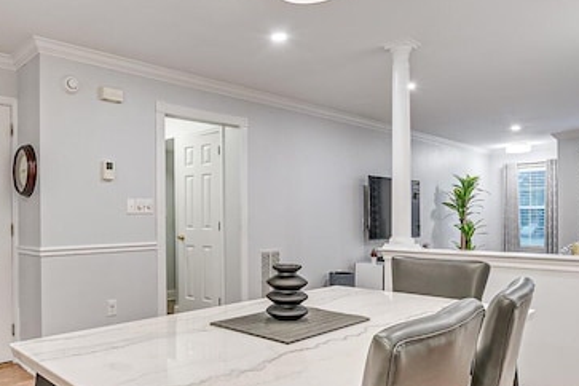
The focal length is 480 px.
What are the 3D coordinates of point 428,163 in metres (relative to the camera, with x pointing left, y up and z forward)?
(-2.05, 0.43, 7.74)

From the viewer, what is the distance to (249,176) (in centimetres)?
464

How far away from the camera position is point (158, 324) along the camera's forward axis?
65.8 inches

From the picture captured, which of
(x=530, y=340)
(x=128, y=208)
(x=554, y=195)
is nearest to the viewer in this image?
(x=530, y=340)

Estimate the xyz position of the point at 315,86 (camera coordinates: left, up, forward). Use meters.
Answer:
(-0.21, 1.00, 4.67)

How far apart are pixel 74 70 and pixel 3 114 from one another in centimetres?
65

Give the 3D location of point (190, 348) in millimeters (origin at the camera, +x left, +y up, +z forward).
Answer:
(299, -466, 1390)

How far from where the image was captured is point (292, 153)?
5.18 metres

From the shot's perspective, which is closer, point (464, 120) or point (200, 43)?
point (200, 43)

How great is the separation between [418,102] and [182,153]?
2613mm

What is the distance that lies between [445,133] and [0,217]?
243 inches

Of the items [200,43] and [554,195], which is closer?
[200,43]

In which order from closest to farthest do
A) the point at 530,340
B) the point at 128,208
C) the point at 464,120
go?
the point at 530,340 < the point at 128,208 < the point at 464,120

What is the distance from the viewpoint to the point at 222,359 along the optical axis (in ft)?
4.25

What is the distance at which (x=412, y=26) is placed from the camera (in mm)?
3265

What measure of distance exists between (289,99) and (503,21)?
7.30 feet

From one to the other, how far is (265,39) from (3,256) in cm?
248

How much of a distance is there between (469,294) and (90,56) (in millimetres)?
2876

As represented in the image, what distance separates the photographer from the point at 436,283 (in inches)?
101

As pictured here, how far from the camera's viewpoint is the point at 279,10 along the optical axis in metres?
2.90

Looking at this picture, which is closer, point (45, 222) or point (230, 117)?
point (45, 222)

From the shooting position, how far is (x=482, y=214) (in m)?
9.30

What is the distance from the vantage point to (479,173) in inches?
365
